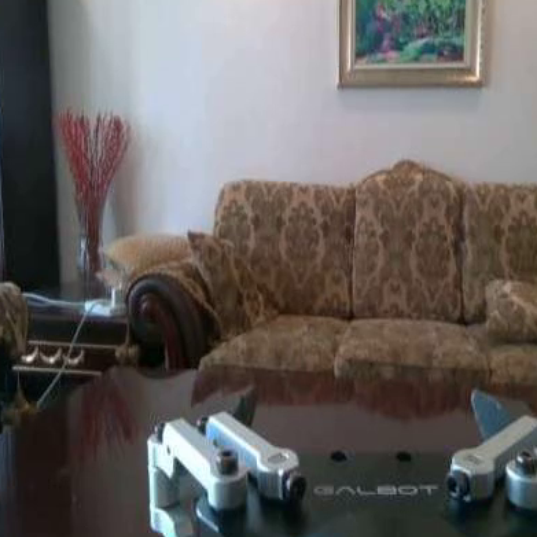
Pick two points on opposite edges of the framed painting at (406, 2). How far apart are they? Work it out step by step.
Actual span ≈ 81.5 cm
Opposite edges: (339, 2), (486, 2)
Span in pixels = 486 - 339 = 147 px
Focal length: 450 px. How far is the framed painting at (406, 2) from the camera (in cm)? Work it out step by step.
Depth = focal length × actual span / span in pixels = 450 × 81.5 / 147 = 249.5 cm
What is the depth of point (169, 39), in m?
2.704
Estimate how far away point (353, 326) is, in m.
2.080
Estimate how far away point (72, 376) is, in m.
1.976
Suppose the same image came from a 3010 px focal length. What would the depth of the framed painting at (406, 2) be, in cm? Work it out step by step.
Depth = focal length × actual span / span in pixels = 3010 × 81.5 / 147 = 1668.8 cm
